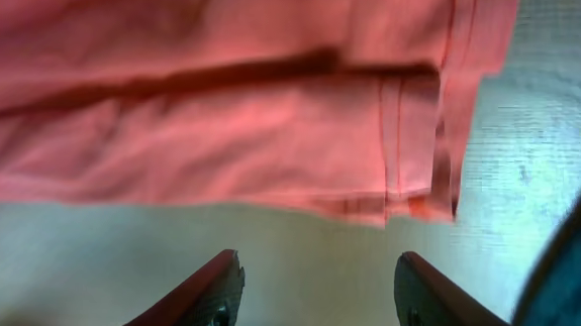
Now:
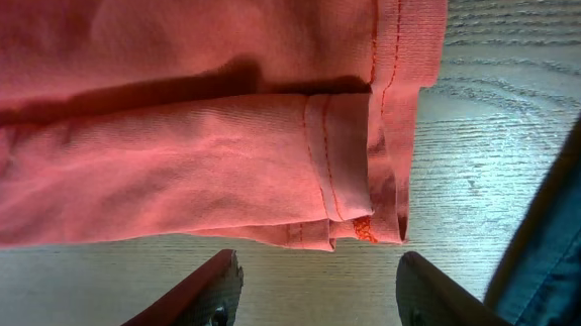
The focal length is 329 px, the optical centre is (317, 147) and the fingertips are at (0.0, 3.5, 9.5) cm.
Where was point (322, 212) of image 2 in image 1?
[382, 187]
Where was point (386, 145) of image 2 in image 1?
[446, 126]
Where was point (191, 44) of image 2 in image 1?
[285, 30]
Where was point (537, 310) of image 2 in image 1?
[578, 299]
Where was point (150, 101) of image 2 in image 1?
[239, 79]
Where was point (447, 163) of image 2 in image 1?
[500, 147]
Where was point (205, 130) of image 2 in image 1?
[285, 108]
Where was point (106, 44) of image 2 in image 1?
[211, 28]
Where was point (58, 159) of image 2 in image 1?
[153, 129]
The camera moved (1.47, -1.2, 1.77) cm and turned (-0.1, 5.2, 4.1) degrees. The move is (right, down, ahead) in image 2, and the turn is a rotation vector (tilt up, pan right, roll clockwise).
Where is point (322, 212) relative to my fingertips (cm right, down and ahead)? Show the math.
Same point in image 1: (382, 187)
Lens distortion: small
Corrected for the turn = (382, 187) rotated by (0.1, -5.2, -4.1) degrees = (354, 182)
Parallax in x = 354 − 322 = 32 px
Pixels from centre = 354 − 317 = 37 px
Depth = (focal length × move right − pixels from centre × move ahead) ÷ parallax = (329 × 1.47 − 37 × 1.77) ÷ 32 = (483.63 − 65.49) ÷ 32 = 418.14 ÷ 32 = 13.1 cm
Right of the camera = (x − centre x) × depth ÷ focal length = (322 − 317) × 13.1 ÷ 329 = 0.2 cm
Down from the camera = (y − centre y) × depth ÷ focal length = (212 − 147) × 13.1 ÷ 329 = 2.6 cm
Offset = (right, down, depth) − fingertips = (0.2, 2.6, 13.1) − (0.0, 3.5, 9.5) = (0.2, -0.9, 3.6) cm
Is that point where the fingertips would close? no
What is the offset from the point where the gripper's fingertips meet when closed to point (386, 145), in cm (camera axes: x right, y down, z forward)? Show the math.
Same point in image 1: (446, 126)
Lens distortion: small
Corrected for the turn = (446, 126) rotated by (0.1, -5.2, -4.1) degrees = (411, 118)
Parallax in y = 118 − 145 = -27 px
Pixels from centre = 118 − 147 = -29 px
Depth = (focal length × move down − pixels from centre × move ahead) ÷ parallax = (329 × (-1.2) − (-29) × 1.77) ÷ (-27) = (-394.8 − (-51.33)) ÷ (-27) = -343.47 ÷ (-27) = 12.7 cm
Right of the camera = (x − centre x) × depth ÷ focal length = (386 − 317) × 12.7 ÷ 329 = 2.7 cm
Down from the camera = (y − centre y) × depth ÷ focal length = (145 − 147) × 12.7 ÷ 329 = -0.1 cm
Offset = (right, down, depth) − fingertips = (2.7, -0.1, 12.7) − (0.0, 3.5, 9.5) = (2.7, -3.6, 3.2) cm
Is that point where the fingertips would close? no
